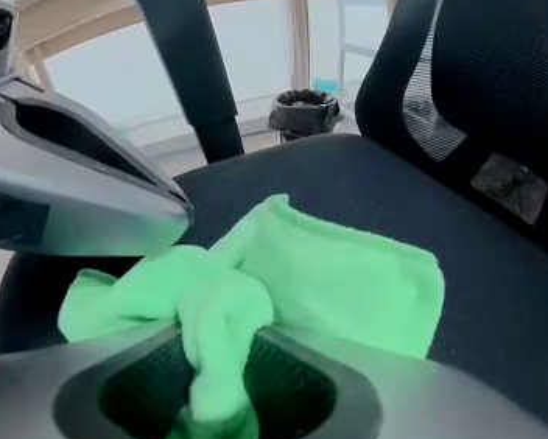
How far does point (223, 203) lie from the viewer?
172mm

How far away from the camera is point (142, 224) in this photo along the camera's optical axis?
0.240 feet

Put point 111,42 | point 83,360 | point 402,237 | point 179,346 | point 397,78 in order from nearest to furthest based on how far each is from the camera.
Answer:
point 83,360
point 179,346
point 402,237
point 397,78
point 111,42

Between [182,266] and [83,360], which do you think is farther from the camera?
[182,266]

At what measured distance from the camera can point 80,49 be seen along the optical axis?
771 mm

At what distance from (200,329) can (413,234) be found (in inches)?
6.59

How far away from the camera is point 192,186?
7.07 inches

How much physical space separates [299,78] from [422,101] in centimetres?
130.0

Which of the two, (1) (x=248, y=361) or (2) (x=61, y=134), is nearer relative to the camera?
(2) (x=61, y=134)

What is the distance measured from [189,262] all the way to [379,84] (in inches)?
12.50

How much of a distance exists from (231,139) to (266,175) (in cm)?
6.7

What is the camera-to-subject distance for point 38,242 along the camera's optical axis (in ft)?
0.159

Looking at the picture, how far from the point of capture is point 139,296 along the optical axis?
95 mm

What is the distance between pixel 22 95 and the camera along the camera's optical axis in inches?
2.07

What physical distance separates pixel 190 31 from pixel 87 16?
1.062 feet

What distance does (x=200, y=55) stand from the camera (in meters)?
0.168

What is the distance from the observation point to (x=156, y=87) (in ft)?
3.641

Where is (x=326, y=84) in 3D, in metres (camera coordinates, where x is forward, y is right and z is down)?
(1.394, 0.363, -0.849)

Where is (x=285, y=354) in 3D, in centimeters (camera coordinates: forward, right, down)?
(8.2, 0.6, 5.0)

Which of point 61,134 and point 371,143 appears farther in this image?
point 371,143

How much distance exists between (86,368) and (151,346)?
0.082 ft

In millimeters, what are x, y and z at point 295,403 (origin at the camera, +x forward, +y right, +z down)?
(76, 11, 67)

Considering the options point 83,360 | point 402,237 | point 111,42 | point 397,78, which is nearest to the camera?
point 83,360
